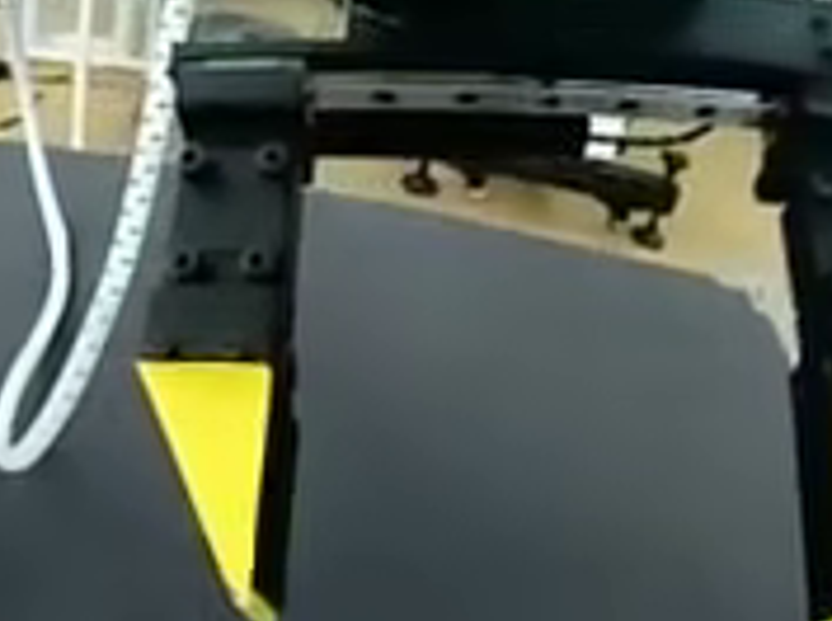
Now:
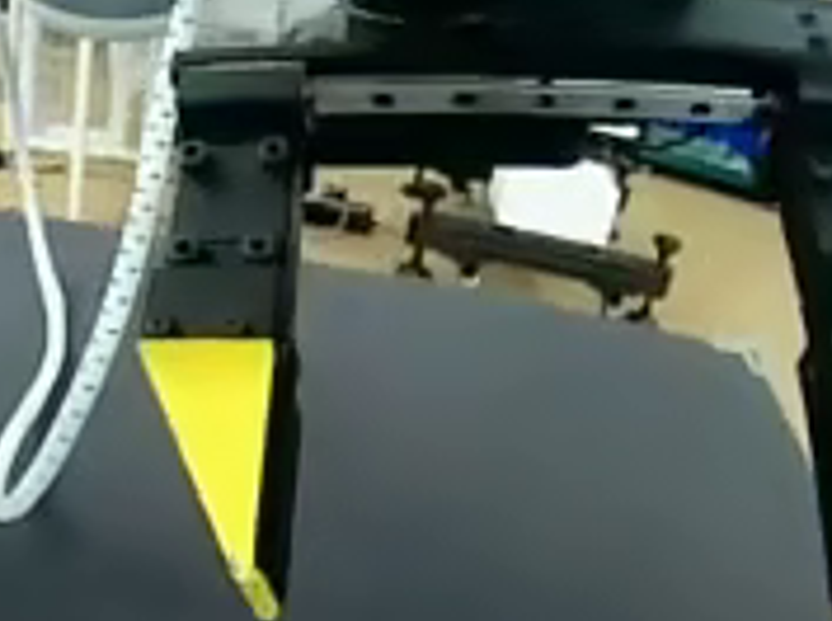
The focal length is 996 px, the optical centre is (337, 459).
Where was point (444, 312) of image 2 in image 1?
[448, 248]
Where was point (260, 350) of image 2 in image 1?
[258, 374]
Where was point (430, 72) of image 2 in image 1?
[432, 70]
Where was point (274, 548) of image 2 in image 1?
[272, 563]
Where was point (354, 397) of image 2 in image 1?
[355, 355]
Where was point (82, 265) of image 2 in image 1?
[85, 200]
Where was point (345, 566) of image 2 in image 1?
[347, 526]
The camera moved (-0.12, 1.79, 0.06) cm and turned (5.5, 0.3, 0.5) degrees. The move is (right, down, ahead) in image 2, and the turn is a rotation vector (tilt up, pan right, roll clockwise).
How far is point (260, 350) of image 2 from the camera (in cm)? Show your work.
Match in image 1: (258, 374)
Lens distortion: small
With the camera's turn undone = (258, 374) rotated by (-5.5, -0.3, -0.5) degrees = (253, 471)
Disparity in y = 471 - 350 = 121 px
Pixels from centre = 471 - 459 = 12 px
Depth = (focal length * move down - pixels from centre * move ahead) / disparity = (996 * 1.79 - 12 * 0.06) / 121 = (1782.84 - 0.72) / 121 = 1782.12 / 121 = 14.7 cm
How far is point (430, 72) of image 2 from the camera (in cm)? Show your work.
Match in image 1: (432, 70)
Lens distortion: too large to triangulate
Depth by eye ~ 16.8 cm
